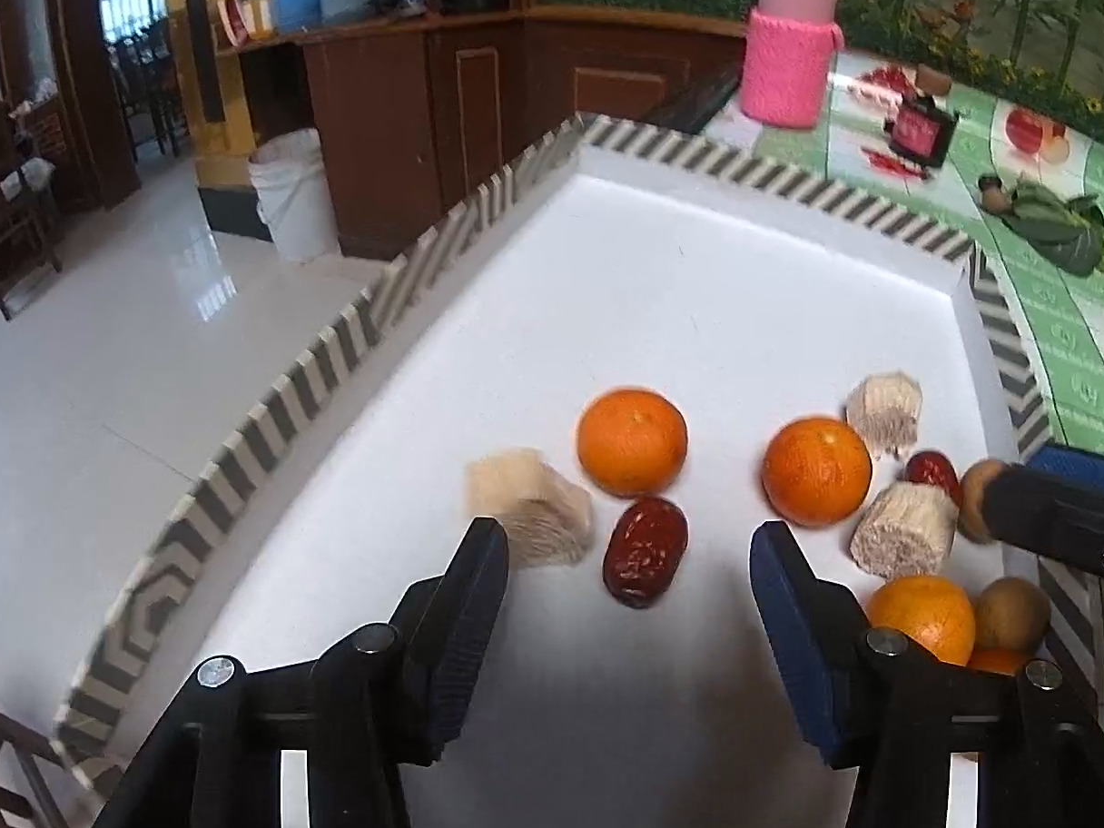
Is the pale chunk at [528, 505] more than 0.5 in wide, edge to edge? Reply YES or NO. YES.
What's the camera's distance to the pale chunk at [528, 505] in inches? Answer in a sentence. The pale chunk at [528, 505] appears at a camera distance of 5.0 in.
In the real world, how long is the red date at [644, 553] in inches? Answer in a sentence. The overall length of the red date at [644, 553] works out to 1.1 in.
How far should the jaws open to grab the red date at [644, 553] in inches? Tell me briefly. Width-wise, the red date at [644, 553] comes in at 0.7 in.
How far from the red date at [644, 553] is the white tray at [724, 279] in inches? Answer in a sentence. A string stretched from the white tray at [724, 279] to the red date at [644, 553] would measure 5.8 in.
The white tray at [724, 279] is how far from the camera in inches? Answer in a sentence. Judging by eye, the white tray at [724, 279] is 9.5 in from the camera.
